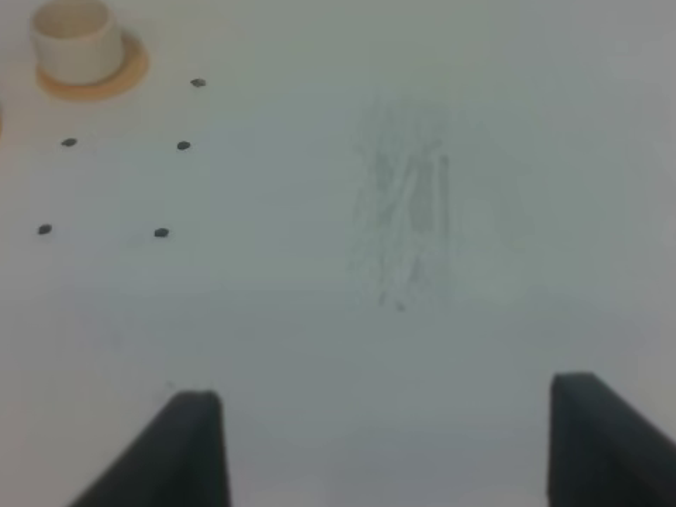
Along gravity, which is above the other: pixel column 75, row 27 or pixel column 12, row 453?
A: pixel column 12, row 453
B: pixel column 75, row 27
B
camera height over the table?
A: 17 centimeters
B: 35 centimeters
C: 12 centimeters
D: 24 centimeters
B
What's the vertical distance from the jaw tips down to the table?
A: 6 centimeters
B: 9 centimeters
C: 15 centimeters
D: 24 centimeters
D
